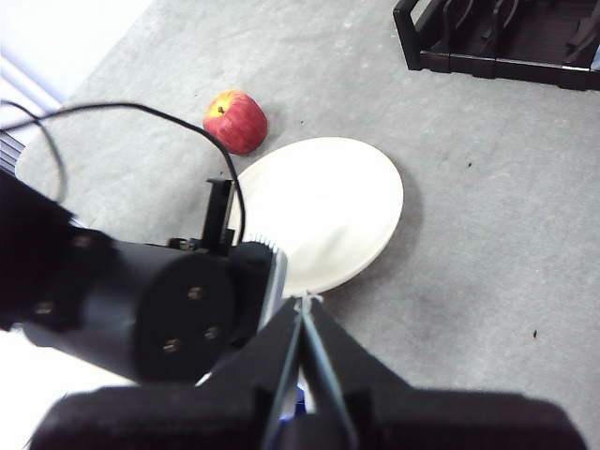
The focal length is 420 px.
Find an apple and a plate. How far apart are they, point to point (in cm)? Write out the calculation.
Apple: pixel (234, 119), depth ~ 49.4 cm
Plate: pixel (323, 197), depth ~ 45.8 cm
Difference across the image ~ 13.9 cm
Depth difference = 49.4 - 45.8 = 3.6 cm
Total distance = sqrt(difference across the image**2 + depth difference**2) = sqrt(13.9**2 + 3.6**2) = 14.4 cm
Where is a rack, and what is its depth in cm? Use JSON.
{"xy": [540, 41], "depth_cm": 43.1}
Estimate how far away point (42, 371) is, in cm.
50.9
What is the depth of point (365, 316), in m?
0.38
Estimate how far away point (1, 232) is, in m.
0.16
